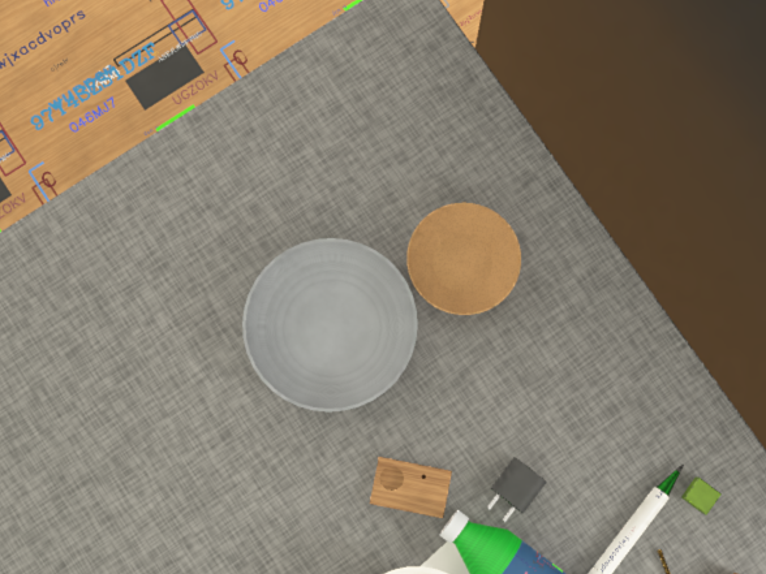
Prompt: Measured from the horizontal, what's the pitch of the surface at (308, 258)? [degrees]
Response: 48

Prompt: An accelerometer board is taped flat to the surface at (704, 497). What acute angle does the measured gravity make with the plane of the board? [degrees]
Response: 90

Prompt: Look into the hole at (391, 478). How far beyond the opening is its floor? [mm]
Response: 6

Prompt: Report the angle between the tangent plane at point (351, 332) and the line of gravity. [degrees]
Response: 90

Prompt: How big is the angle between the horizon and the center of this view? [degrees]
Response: 81

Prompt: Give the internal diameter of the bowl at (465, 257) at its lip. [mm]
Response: 111

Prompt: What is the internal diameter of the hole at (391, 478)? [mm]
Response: 23

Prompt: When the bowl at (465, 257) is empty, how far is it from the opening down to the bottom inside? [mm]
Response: 24

